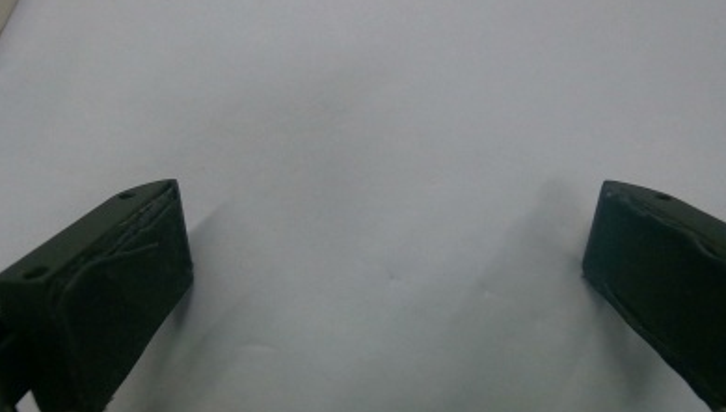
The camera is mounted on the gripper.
Q1. The point at (507,196) is how far from the camera?
[1] 0.105 meters [2] 0.057 meters
A1. 1

Q2. Is the point at (611,295) nearer to the camera than the point at (159,146), or the other way round?
[1] the point at (159,146) [2] the point at (611,295)
A2. 2

Q3. From the viewpoint of this shot, is the point at (151,163) under 0.05 meters away?
[1] No [2] Yes
A3. 1

Q4. Relative to the camera, is the point at (261,364) farther off than the point at (438,94)?
[1] Yes [2] No
A4. 2

Q5. Distance of the point at (667,38) from the lens?
[1] 0.266 meters [2] 0.127 meters
A5. 2

Q6. Can you measure the point at (507,196) to the point at (159,146)?
[1] 0.093 meters [2] 0.053 meters [3] 0.166 meters [4] 0.294 meters
A6. 1

